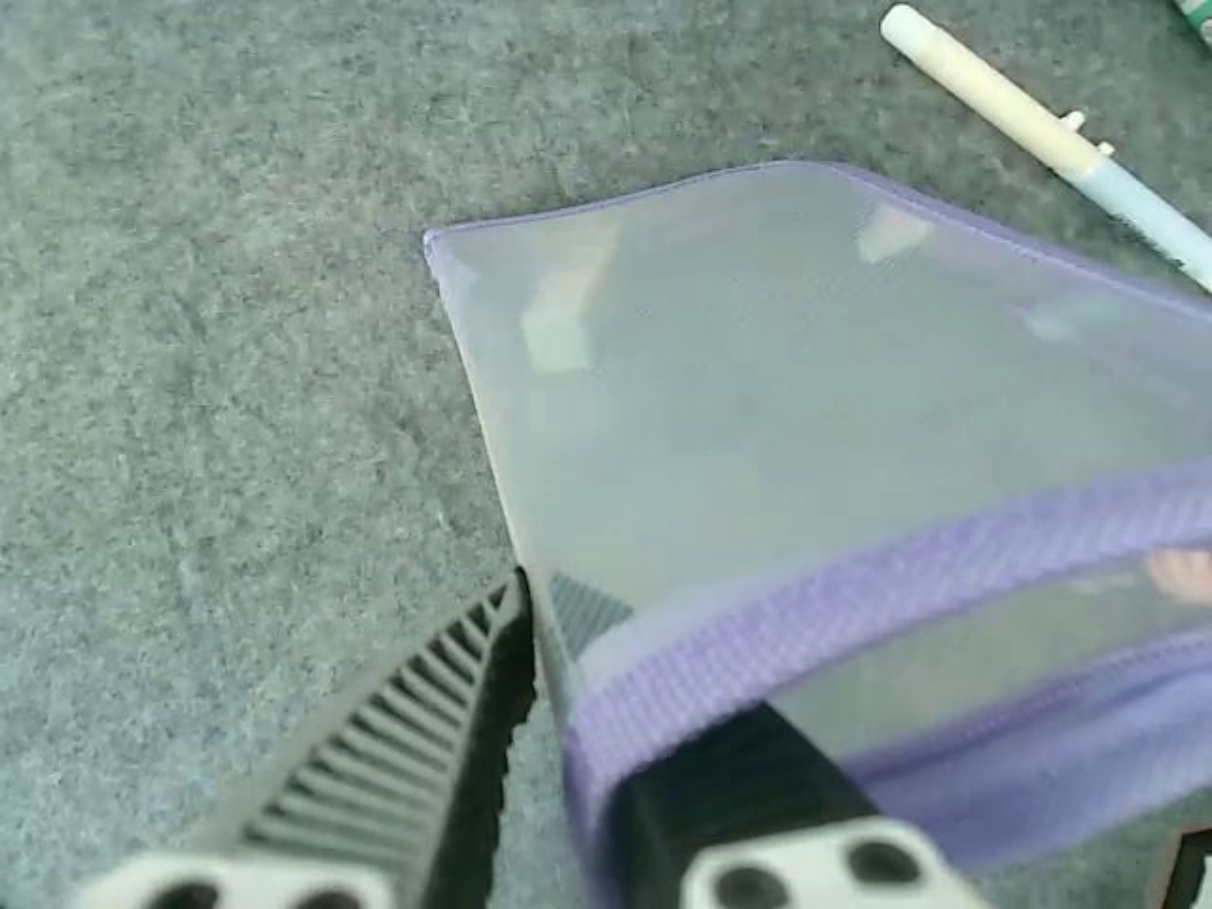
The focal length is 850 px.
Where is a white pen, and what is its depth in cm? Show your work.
Location: (1033, 124)
Edges: (1041, 161), (1079, 112)
Apparent size = sqrt((1079 - 1041)^2 + (161 - 112)^2) = 62 px
Real size: about 2.0 cm
Depth = focal length * real size / apparent size = 850 * 2.0 / 62 = 27.4 cm
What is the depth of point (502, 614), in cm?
11.9
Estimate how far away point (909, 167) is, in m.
0.28
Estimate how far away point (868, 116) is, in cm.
27.5
